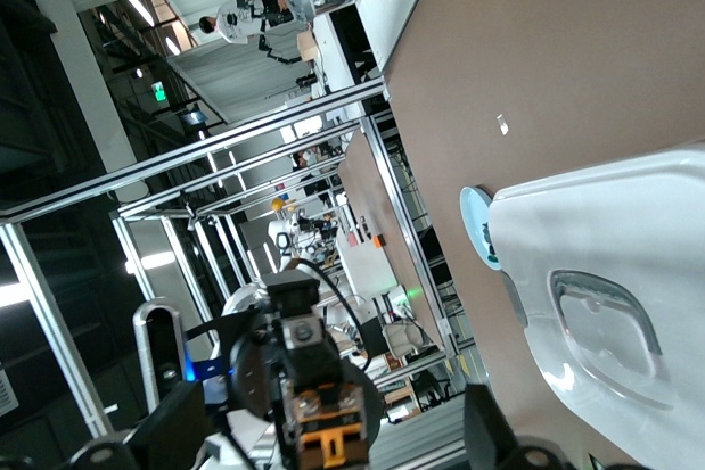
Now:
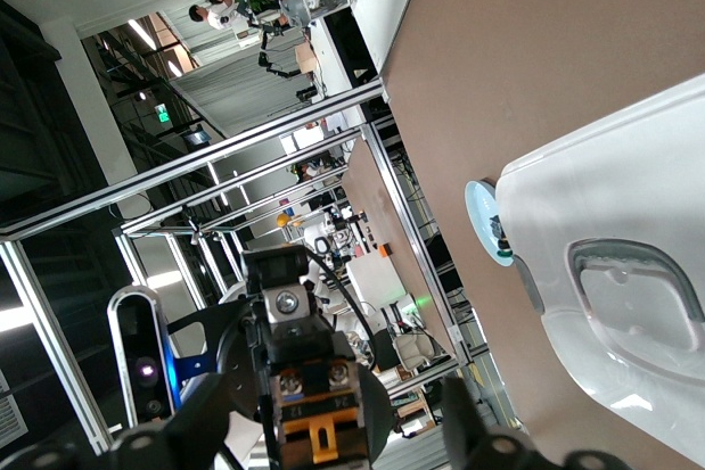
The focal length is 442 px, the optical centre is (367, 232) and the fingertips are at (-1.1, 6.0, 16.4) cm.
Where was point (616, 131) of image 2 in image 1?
[594, 184]
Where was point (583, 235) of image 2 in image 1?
[564, 265]
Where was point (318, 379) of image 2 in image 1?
[331, 401]
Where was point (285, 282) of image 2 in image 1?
[301, 312]
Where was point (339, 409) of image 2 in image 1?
[347, 424]
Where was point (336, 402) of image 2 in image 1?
[345, 419]
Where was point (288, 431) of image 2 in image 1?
[306, 441]
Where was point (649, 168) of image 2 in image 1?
[620, 221]
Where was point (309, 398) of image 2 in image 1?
[323, 416]
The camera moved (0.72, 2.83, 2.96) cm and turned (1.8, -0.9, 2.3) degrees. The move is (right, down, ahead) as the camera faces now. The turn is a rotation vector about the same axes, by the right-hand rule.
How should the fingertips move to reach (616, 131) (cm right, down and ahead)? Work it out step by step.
Match in image 1: (594, 184)
Lens distortion: small
Without the rotation = (594, 184) rotated by (-1.8, 0.9, -2.3) degrees = (600, 188)
Parallax in y = 188 - 131 = 57 px
Pixels from centre = 188 - 232 = -44 px
Depth = (focal length · move down - pixels from centre · move ahead) / parallax = (442 · 2.83 - (-44) · 2.96) / 57 = (1250.86 - (-130.24)) / 57 = 1381.1 / 57 = 24.2 cm
Right of the camera ≈ 13.8 cm
Down from the camera ≈ -5.6 cm
Offset = (right, down, depth) - fingertips = (13.8, -5.6, 24.2) - (-1.1, 6.0, 16.4) = (14.9, -11.6, 7.8) cm
Between the fingers? no
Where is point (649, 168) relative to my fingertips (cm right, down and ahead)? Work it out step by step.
Match in image 1: (620, 221)
Lens distortion: small
Without the rotation = (620, 221) rotated by (-1.8, 0.9, -2.3) degrees = (629, 224)
Parallax in y = 224 - 168 = 56 px
Pixels from centre = 224 - 232 = -8 px
Depth = (focal length · move down - pixels from centre · move ahead) / parallax = (442 · 2.83 - (-8) · 2.96) / 56 = (1250.86 - (-23.68)) / 56 = 1274.54 / 56 = 22.8 cm
Right of the camera ≈ 14.8 cm
Down from the camera ≈ -3.3 cm
Offset = (right, down, depth) - fingertips = (14.8, -3.3, 22.8) - (-1.1, 6.0, 16.4) = (15.9, -9.3, 6.4) cm
Between the fingers? no
